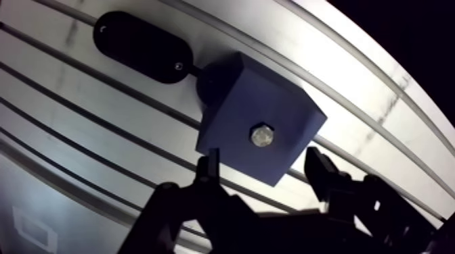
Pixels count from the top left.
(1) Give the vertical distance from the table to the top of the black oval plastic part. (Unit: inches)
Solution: approx. 0.7 in
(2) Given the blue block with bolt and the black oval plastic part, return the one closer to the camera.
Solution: the blue block with bolt
